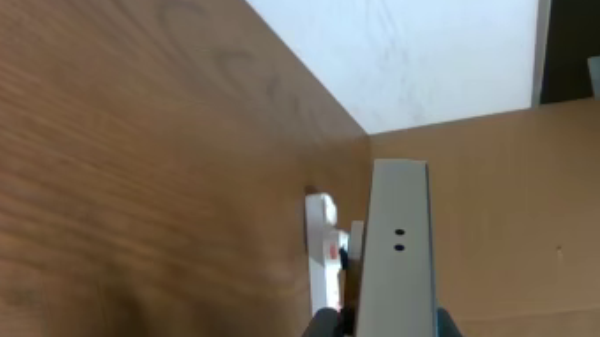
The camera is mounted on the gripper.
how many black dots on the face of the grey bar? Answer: There are two black dots.
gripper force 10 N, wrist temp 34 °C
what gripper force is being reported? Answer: 10 N
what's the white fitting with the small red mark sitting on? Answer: It's on the brown wood-grain surface.
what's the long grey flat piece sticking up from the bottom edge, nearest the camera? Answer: It looks like a finger of the robot's gripper.
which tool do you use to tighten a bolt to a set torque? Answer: A torque wrench
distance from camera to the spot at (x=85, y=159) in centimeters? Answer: 41.1 cm.
